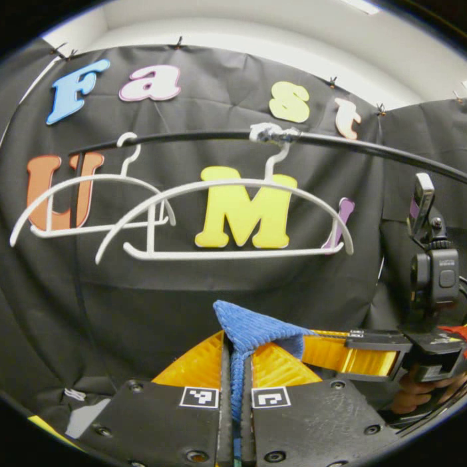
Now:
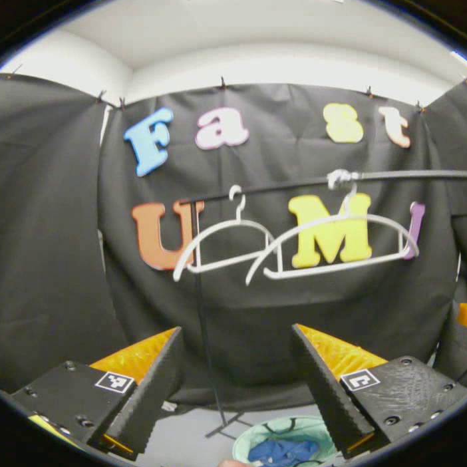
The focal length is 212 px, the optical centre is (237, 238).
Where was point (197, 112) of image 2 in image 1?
[136, 65]
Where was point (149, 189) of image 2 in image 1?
[52, 139]
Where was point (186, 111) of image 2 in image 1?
[126, 64]
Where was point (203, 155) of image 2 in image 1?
[121, 108]
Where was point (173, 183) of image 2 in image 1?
[79, 134]
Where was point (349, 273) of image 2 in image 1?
[259, 262]
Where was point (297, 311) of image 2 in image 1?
[198, 297]
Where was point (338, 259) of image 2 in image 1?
[249, 244]
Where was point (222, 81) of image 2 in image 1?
[179, 41]
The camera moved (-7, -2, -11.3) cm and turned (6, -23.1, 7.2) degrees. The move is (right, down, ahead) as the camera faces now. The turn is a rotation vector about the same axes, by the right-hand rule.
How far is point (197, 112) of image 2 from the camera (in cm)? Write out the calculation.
Same point in image 1: (136, 65)
Lens distortion: too large to triangulate
Depth by eye ~ 78.4 cm
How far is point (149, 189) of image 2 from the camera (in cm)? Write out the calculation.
Same point in image 1: (52, 139)
Lens distortion: too large to triangulate
Depth by eye ~ 79.3 cm
